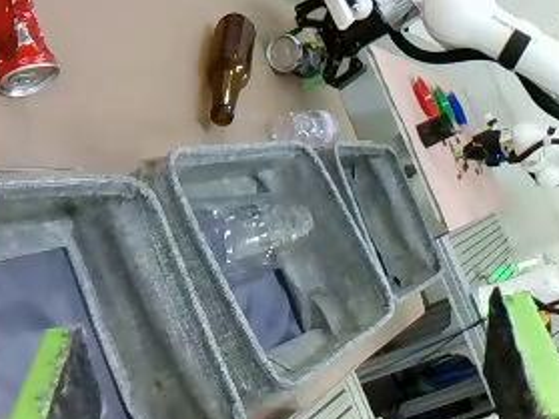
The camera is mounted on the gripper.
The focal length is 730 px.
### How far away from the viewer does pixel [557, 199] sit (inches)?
135.1

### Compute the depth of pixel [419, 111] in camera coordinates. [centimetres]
228.1

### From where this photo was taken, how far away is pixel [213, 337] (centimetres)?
54.1

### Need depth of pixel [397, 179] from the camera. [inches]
45.0

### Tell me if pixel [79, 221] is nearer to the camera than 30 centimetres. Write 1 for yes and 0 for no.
0

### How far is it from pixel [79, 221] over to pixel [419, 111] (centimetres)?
185.0

